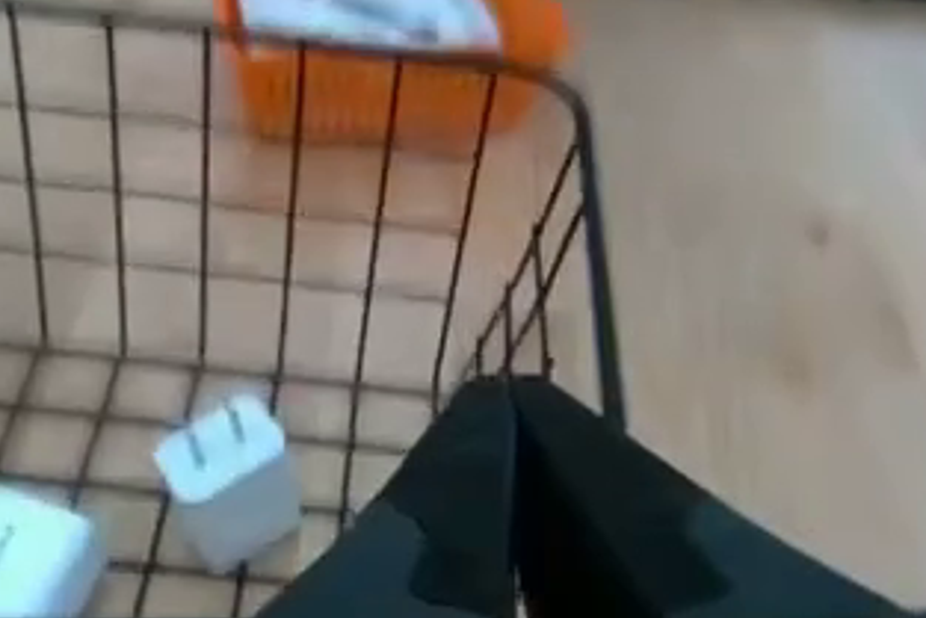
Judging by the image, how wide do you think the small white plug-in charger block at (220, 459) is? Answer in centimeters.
about 3.3 cm
